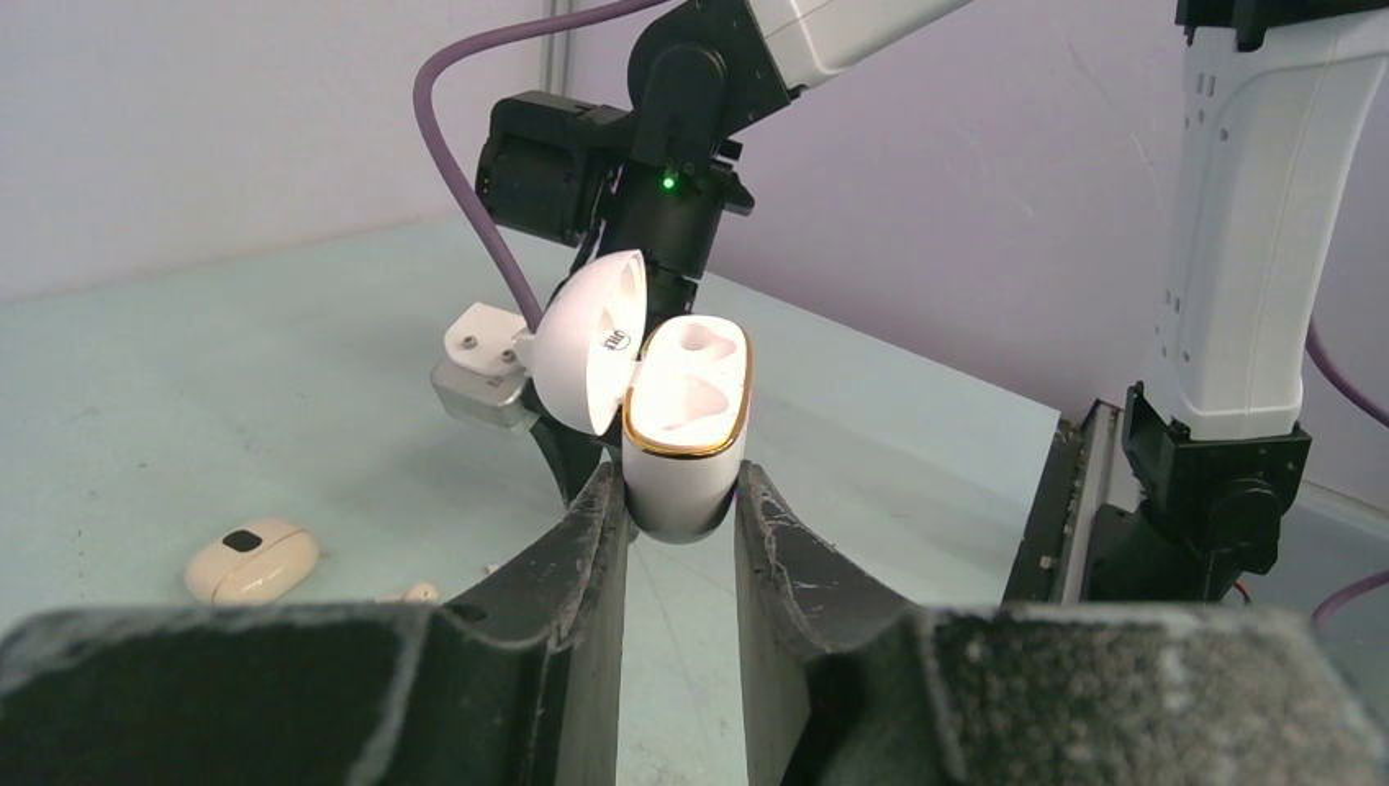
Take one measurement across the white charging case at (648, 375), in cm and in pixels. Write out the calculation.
Real size ≈ 4.8 cm
Opposite edges: (571, 277), (732, 481)
Size in the image = √((732 − 571)² + (481 − 277)²) = 260 px
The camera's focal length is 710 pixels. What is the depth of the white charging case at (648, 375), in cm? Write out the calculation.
Depth = focal length × real size / size in the image = 710 × 4.8 / 260 = 13.1 cm
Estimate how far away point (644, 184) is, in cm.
33.4
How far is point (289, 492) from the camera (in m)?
0.410
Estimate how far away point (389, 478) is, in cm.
43.6
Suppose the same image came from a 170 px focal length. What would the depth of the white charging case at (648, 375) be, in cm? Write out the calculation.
Depth = focal length × real size / size in the image = 170 × 4.8 / 260 = 3.1 cm
